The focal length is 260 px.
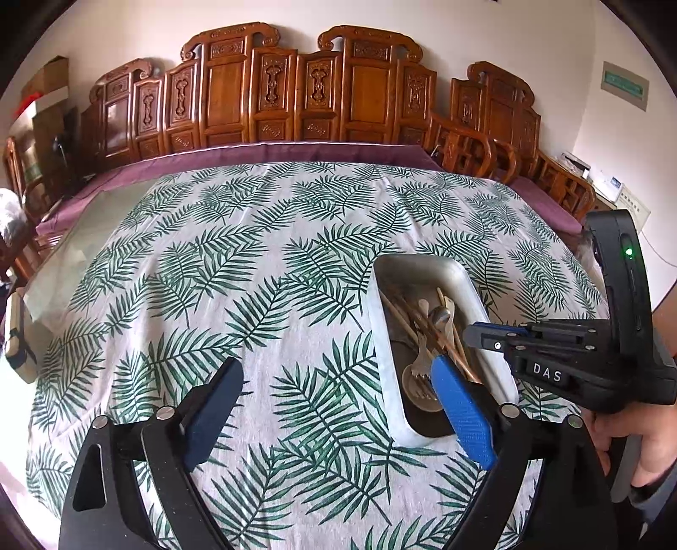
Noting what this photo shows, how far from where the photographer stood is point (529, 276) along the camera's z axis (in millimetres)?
391

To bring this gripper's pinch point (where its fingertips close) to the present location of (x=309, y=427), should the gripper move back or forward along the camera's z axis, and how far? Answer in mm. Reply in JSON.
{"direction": "forward", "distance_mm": 83}

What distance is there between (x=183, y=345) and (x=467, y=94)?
159.9cm

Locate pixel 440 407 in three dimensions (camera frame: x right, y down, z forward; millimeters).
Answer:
(94, 110, 209)

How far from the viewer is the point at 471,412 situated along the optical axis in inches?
3.09

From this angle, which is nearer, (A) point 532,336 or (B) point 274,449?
(A) point 532,336

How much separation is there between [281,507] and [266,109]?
1.361 meters

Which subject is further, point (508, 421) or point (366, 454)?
point (366, 454)

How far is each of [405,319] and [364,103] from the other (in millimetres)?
1189

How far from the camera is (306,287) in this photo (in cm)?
32.8

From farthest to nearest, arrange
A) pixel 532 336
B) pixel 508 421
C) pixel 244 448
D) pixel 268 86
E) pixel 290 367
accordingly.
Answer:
pixel 268 86 → pixel 290 367 → pixel 244 448 → pixel 532 336 → pixel 508 421

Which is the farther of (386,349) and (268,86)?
(268,86)

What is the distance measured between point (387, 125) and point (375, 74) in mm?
280

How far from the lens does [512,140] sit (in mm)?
1123

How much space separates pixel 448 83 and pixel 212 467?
1662 mm

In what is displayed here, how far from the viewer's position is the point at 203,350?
0.253 m

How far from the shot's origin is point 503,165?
2.606ft

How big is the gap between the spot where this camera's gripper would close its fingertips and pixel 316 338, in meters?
0.153

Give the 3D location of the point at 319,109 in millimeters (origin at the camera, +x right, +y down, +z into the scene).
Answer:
(-88, -847, 1027)

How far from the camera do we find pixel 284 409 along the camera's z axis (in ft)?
0.732

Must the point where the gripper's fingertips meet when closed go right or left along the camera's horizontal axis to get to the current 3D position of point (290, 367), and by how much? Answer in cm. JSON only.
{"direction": "left", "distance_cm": 4.8}

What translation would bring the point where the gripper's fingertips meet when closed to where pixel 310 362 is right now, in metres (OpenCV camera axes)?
(-0.028, 0.042, 0.129)

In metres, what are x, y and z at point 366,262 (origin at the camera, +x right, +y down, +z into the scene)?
(0.041, -0.036, 0.369)

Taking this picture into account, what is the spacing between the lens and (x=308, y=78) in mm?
929

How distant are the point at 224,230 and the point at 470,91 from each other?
4.753ft

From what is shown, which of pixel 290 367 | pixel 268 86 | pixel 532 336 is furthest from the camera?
pixel 268 86

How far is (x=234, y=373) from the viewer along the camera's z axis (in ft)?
0.334
